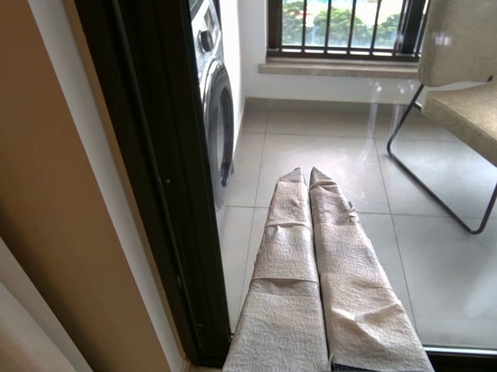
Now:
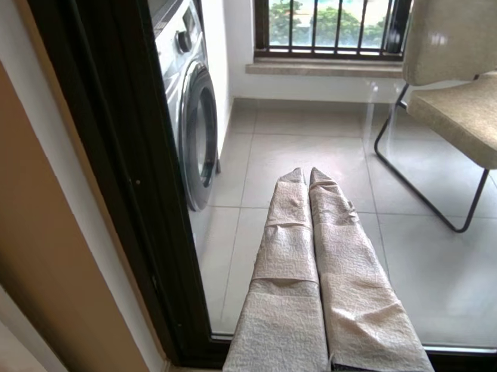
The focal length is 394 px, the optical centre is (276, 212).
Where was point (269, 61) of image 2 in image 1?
[282, 61]
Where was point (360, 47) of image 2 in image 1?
[373, 47]
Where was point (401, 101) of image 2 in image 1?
[415, 101]
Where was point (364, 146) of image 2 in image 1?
[376, 147]
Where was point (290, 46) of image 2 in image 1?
[302, 46]
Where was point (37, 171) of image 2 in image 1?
[76, 168]
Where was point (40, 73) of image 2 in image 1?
[83, 70]
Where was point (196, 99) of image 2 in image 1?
[217, 98]
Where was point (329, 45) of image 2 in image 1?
[341, 45]
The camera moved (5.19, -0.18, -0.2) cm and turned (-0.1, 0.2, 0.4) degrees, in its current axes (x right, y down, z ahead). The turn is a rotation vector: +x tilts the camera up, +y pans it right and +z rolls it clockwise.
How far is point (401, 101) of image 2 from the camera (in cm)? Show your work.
In image 1: (415, 101)
Lens distortion: small
Corrected for the turn = (415, 101) rotated by (0.1, -0.2, -0.4) degrees = (413, 99)
Shift in x = 413 − 401 = 12 px
Pixels from centre = 413 − 276 = 137 px
Depth = (focal length × move right − pixels from centre × move ahead) ÷ shift = (394 × 5.19 − 137 × (-0.2)) ÷ 12 = (2044.86 − (-27.4)) ÷ 12 = 2072.26 ÷ 12 = 172.7 cm
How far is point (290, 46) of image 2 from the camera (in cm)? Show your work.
In image 1: (302, 46)
Lens distortion: small
Corrected for the turn = (302, 46) rotated by (0.1, -0.2, -0.4) degrees = (299, 45)
Shift in x = 299 − 290 = 9 px, too small to triangulate
Depth ≈ 196.8 cm
